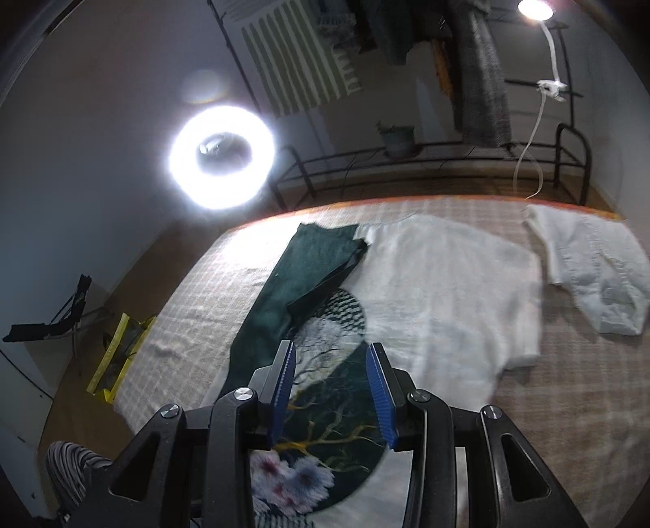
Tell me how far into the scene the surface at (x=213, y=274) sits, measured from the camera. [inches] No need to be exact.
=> 23 in
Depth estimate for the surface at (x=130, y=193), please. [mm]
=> 1712 mm
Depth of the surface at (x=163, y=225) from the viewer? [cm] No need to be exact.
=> 211 cm
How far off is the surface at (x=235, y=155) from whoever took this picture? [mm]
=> 553 mm
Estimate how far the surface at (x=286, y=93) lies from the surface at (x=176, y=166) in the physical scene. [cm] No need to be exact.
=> 63 cm
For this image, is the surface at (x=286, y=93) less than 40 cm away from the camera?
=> no
